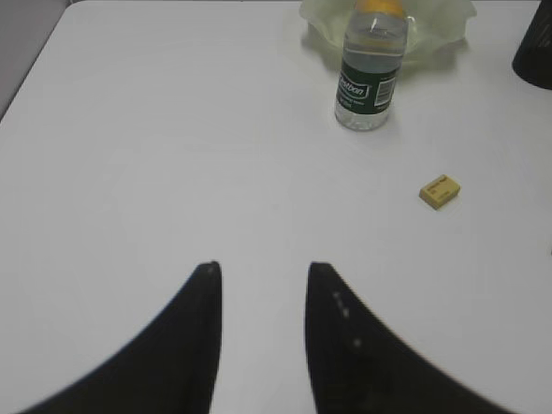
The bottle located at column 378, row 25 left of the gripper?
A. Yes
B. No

B

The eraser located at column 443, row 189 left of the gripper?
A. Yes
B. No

B

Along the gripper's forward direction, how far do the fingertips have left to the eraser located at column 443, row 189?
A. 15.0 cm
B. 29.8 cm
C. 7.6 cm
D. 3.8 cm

B

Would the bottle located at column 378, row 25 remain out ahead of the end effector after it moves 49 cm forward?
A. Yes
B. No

B

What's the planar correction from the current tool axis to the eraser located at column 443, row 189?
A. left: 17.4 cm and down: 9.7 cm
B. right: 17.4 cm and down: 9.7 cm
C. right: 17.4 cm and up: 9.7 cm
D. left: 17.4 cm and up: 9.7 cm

B

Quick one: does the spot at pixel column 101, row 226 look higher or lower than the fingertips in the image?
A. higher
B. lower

A

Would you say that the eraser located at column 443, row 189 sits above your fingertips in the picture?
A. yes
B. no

A

